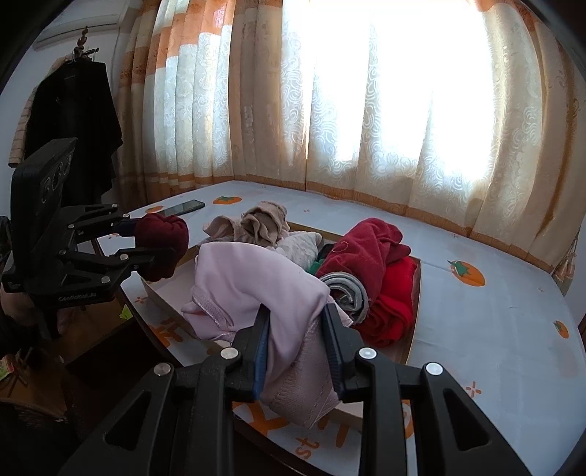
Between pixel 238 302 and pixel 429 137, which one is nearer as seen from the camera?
pixel 238 302

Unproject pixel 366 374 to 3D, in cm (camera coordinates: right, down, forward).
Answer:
(2.5, 4.3, 6.9)

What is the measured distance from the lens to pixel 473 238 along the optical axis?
476 mm

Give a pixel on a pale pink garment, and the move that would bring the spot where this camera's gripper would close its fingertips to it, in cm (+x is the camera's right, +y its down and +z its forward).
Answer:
[253, 289], offset (-2.2, -1.8, -1.7)

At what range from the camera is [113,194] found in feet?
4.058

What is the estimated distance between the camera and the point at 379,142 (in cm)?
55.7

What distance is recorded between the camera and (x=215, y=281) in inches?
4.70

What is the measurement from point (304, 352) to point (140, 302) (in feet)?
0.819

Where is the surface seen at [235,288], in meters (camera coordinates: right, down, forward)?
(-0.031, 0.019, 0.116)

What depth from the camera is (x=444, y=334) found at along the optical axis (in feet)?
0.765

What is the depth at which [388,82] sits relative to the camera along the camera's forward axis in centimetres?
45.0

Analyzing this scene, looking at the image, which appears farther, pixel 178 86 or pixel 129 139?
pixel 129 139

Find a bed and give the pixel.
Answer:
(494, 329)

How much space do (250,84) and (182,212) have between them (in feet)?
1.791

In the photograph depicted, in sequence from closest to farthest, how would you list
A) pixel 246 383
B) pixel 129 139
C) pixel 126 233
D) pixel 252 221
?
pixel 246 383 → pixel 126 233 → pixel 252 221 → pixel 129 139

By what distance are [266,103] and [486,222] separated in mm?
799

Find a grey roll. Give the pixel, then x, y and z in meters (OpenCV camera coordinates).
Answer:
(344, 289), at (0.039, 0.030, 0.178)

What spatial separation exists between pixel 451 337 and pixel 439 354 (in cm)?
3.9

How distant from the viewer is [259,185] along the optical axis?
2.489ft

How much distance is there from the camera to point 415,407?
58 mm
